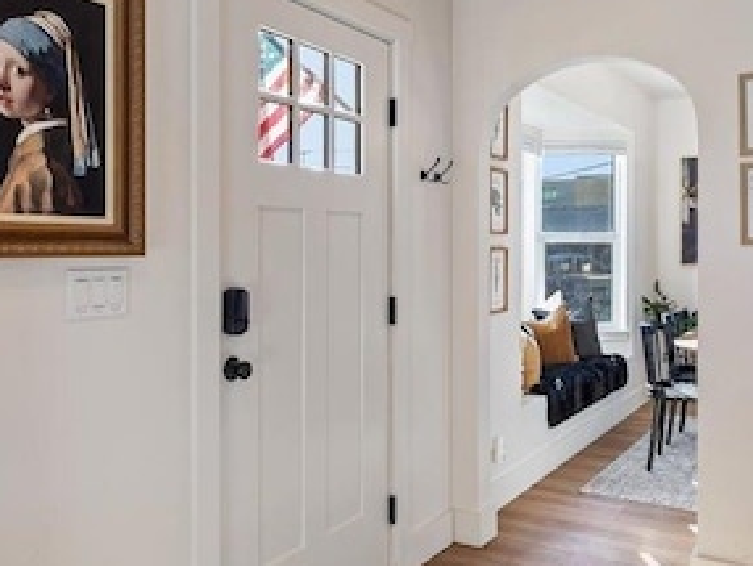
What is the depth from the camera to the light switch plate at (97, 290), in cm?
182.1
